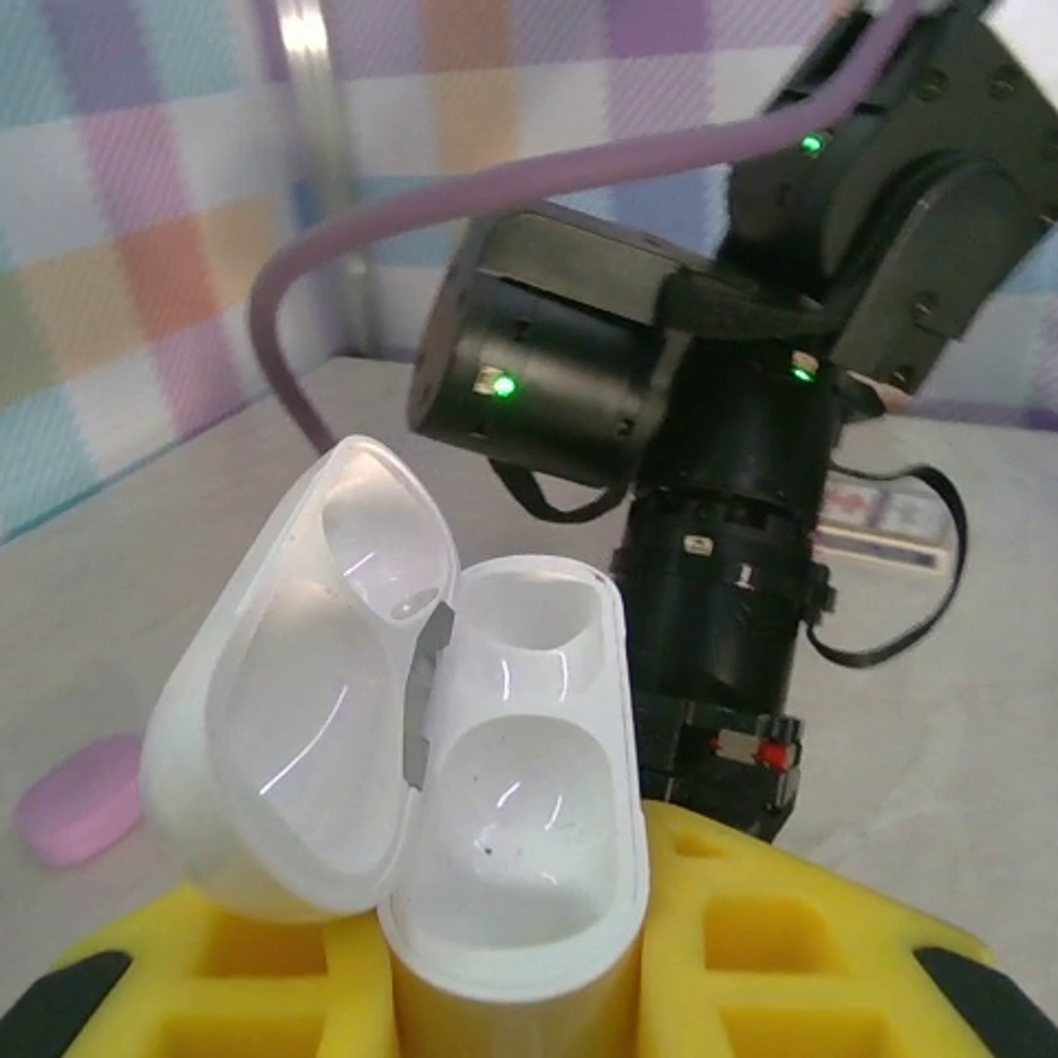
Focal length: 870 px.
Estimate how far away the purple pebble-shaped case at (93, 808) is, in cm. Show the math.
Physical size ~ 4.4 cm
Opposite edges: (62, 761), (116, 842)
Apparent size = sqrt((116 - 62)**2 + (842 - 761)**2) = 97 px
Depth = focal length * physical size / apparent size = 870 * 4.4 / 97 = 39.5 cm
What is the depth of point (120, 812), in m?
0.36
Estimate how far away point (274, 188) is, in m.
0.83
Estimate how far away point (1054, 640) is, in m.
0.42
